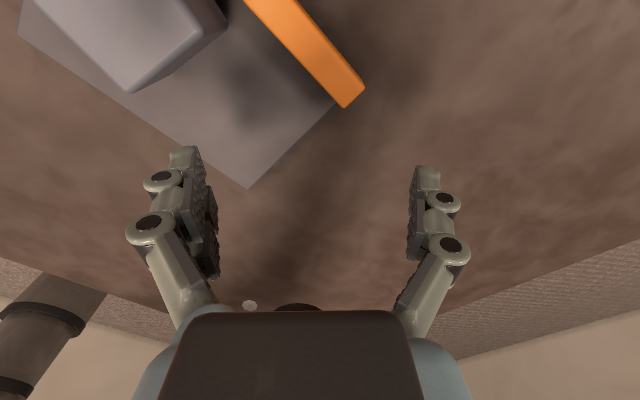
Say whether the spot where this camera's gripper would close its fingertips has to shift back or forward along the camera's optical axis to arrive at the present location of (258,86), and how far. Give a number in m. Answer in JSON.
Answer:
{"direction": "forward", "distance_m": 0.034}

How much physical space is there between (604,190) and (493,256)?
0.129 metres

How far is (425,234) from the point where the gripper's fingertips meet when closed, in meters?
0.071

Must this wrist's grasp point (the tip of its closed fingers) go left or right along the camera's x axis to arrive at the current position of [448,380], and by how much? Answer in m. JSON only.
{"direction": "right", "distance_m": 0.030}

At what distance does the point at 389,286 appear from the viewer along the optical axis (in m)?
0.370

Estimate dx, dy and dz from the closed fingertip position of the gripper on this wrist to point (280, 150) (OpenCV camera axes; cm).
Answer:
(-2.9, -3.0, 6.7)

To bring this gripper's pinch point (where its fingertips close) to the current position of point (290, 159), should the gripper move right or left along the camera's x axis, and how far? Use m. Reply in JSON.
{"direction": "left", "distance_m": 0.023}

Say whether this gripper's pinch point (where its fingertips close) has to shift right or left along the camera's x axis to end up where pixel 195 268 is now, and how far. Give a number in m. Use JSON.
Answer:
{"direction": "left", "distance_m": 0.030}

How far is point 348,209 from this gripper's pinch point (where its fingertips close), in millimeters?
134

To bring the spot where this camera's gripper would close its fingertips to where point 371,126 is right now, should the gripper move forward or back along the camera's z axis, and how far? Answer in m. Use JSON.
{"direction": "forward", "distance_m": 0.067}

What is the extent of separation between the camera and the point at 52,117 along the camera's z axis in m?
0.204

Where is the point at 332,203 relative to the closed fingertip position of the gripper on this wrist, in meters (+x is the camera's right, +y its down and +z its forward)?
(0.019, 0.016, 0.121)

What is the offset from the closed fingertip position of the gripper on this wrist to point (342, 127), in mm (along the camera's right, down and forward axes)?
(25, -50, 67)

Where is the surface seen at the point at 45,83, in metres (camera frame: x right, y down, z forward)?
(-0.209, -0.089, 0.188)

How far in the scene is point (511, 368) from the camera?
2.286m

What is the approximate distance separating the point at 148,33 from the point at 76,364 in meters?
2.708

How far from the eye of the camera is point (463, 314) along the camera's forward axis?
1.977m

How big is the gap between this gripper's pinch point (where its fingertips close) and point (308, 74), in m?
0.082

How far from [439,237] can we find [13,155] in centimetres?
35.7

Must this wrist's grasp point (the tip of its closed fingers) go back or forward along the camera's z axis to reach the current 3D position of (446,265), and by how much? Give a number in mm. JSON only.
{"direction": "back", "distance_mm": 55}
